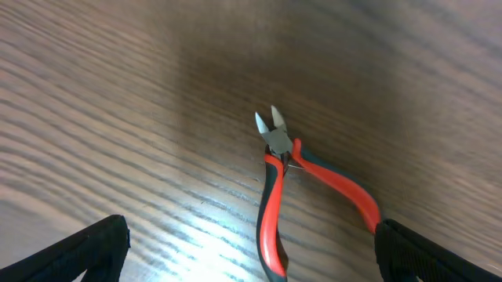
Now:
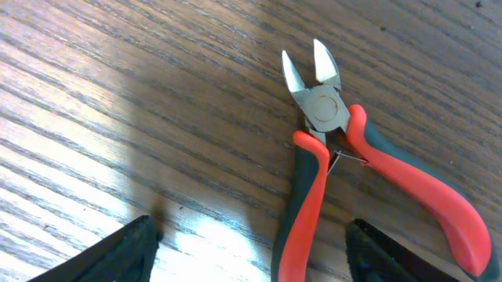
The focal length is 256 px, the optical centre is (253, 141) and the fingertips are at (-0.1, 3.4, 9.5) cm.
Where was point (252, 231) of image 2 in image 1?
[244, 215]
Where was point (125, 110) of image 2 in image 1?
[171, 147]
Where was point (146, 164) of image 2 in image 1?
[181, 177]
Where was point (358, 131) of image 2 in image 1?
[297, 152]
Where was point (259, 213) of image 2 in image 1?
[248, 204]
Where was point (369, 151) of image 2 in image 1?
[305, 163]
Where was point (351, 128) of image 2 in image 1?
[294, 151]
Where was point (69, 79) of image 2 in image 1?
[140, 131]
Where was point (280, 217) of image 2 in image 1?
[260, 206]
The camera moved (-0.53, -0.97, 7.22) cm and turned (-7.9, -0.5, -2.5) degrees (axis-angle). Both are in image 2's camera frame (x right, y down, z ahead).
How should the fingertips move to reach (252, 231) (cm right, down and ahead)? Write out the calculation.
Same point in image 1: (244, 215)
Lens distortion: small
Without the rotation = (244, 215) rotated by (7.9, 0.5, 2.5) degrees = (244, 178)
Parallax in y = 178 - 231 = -53 px
Pixels from centre = 178 - 141 = 37 px
Depth = (focal length × move down - pixels from centre × move ahead) / parallax = (256 × (-0.97) - 37 × 7.22) / (-53) = (-248.32 - 267.14) / (-53) = -515.46 / (-53) = 9.7 cm
Right of the camera = (x - centre x) × depth / focal length = (252 - 253) × 9.7 / 256 = 0.0 cm
Down from the camera = (y - centre y) × depth / focal length = (231 - 141) × 9.7 / 256 = 3.4 cm
Offset = (right, down, depth) - fingertips = (0.0, 3.4, 9.7) - (-0.1, 3.4, 9.5) = (0.1, 0.0, 0.2) cm
If I closed now, would that point be between the fingertips? yes
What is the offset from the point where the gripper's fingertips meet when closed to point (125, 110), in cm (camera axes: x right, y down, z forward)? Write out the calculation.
Same point in image 1: (171, 147)
Lens distortion: small
Without the rotation = (171, 147) rotated by (7.9, 0.5, 2.5) degrees = (173, 108)
Parallax in x = 173 - 125 = 48 px
Pixels from centre = 173 - 253 = -80 px
Depth = (focal length × move right - pixels from centre × move ahead) / parallax = (256 × (-0.53) - (-80) × 7.22) / 48 = (-135.68 - (-577.6)) / 48 = 441.92 / 48 = 9.2 cm
Right of the camera = (x - centre x) × depth / focal length = (125 - 253) × 9.2 / 256 = -4.6 cm
Down from the camera = (y - centre y) × depth / focal length = (110 - 141) × 9.2 / 256 = -1.1 cm
Offset = (right, down, depth) - fingertips = (-4.6, -1.1, 9.2) - (-0.1, 3.4, 9.5) = (-4.5, -4.5, -0.3) cm
If I closed now, would that point be between the fingertips? no
